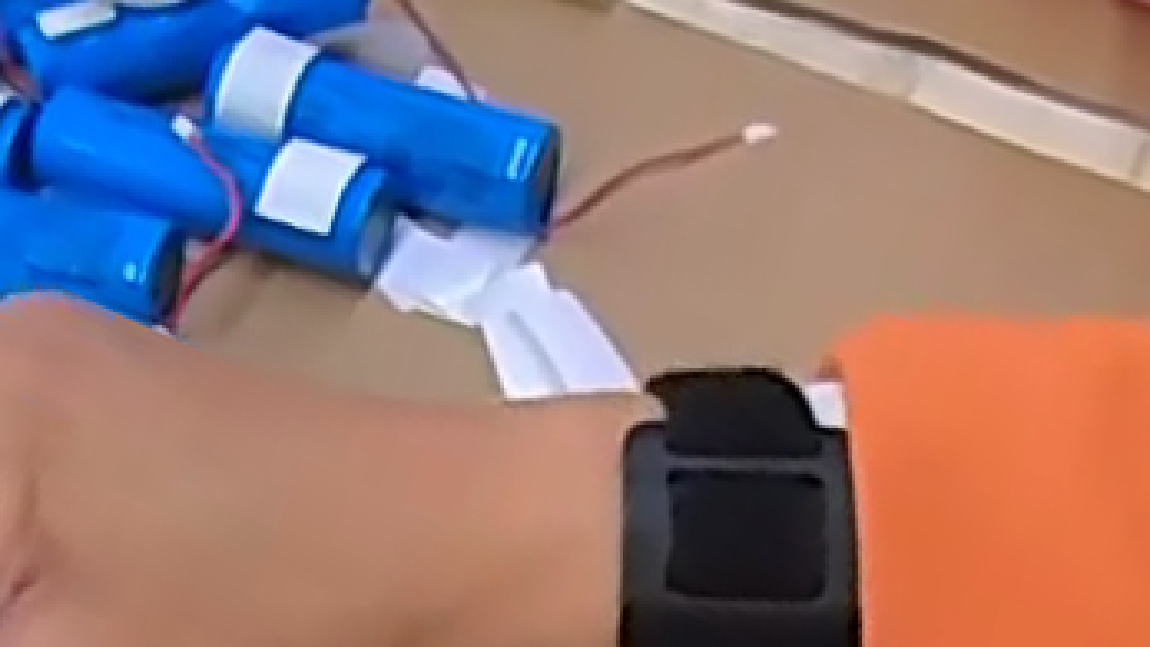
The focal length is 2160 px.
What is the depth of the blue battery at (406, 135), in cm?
44.0
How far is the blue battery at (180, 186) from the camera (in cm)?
43.0
